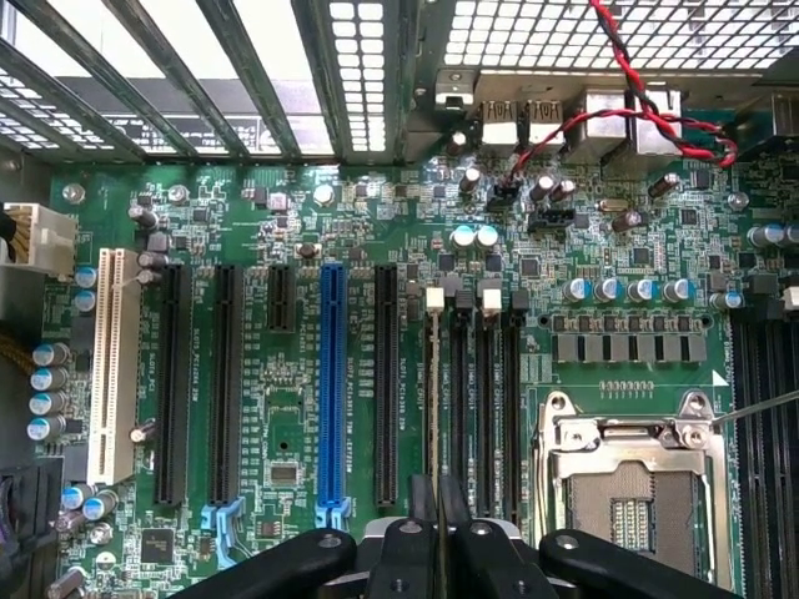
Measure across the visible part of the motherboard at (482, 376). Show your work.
Actual size ≈ 27.3 cm
Endpoints: (38, 381), (734, 374)
Size in pixels = sqrt((734 - 38)^2 + (381 - 374)^2) = 696 px
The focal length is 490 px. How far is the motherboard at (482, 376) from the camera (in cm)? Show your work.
Depth = focal length * actual size / size in pixels = 490 * 27.3 / 696 = 19.2 cm
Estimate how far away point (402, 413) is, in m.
0.19
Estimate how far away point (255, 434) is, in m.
0.19
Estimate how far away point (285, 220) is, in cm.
19.9
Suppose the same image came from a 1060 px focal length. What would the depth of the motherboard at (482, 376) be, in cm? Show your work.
Depth = focal length * actual size / size in pixels = 1060 * 27.3 / 696 = 41.6 cm
